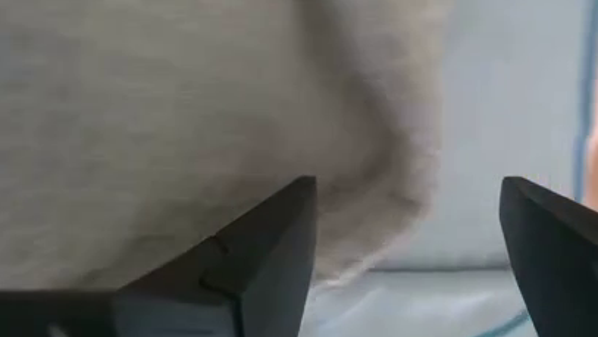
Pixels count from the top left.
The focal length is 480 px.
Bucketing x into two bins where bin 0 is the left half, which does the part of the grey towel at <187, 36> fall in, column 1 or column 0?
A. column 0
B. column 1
A
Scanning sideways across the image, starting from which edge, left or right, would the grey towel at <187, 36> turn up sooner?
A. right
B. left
B
